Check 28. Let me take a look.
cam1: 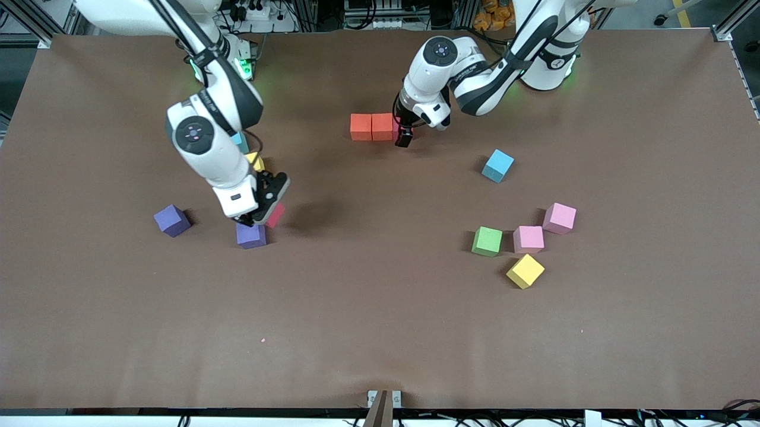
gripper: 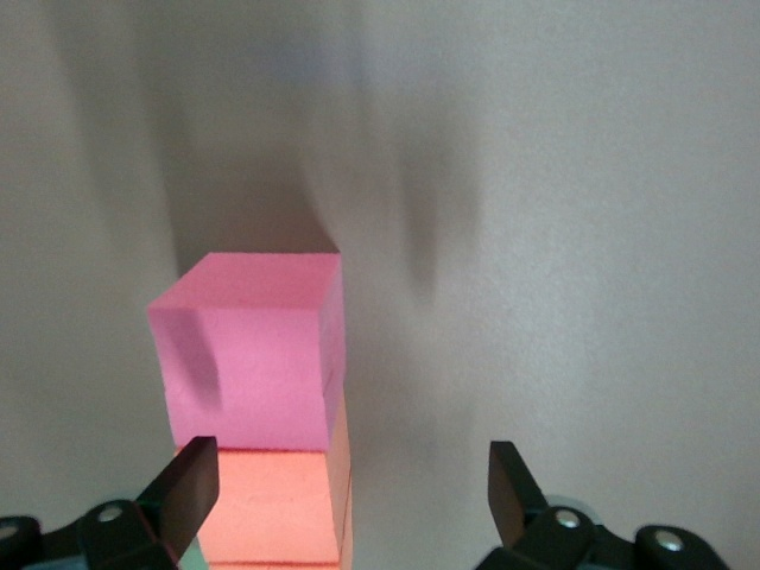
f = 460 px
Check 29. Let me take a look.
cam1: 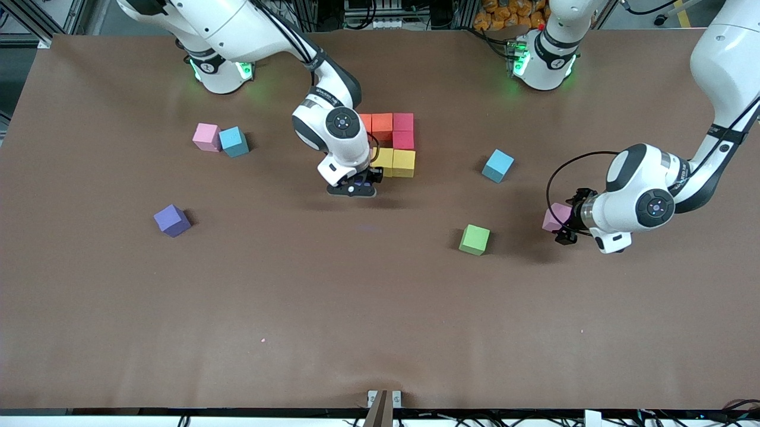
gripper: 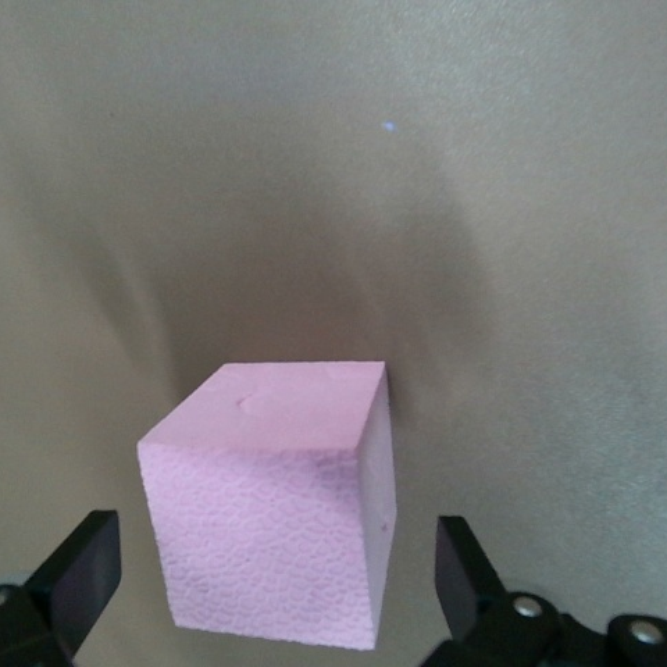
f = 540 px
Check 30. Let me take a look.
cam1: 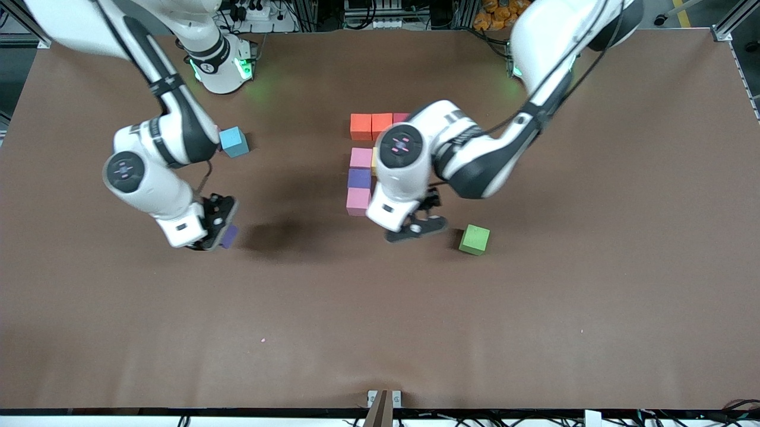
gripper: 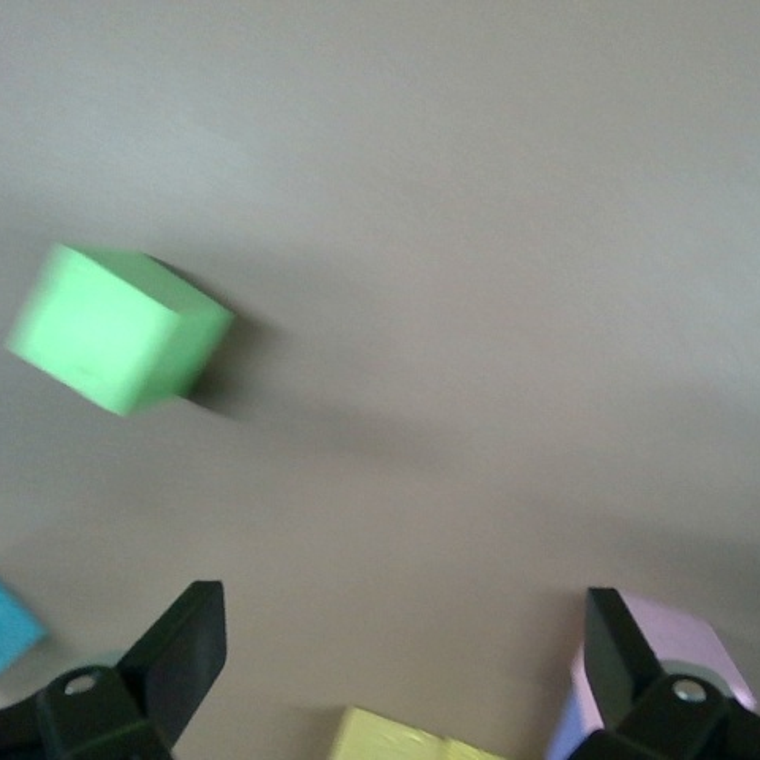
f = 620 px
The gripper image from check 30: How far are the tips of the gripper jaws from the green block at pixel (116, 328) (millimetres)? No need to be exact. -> 212
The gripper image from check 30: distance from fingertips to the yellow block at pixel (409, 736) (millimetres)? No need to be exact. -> 253
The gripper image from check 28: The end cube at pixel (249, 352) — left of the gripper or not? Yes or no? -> yes
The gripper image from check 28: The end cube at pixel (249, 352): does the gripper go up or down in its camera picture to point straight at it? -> up
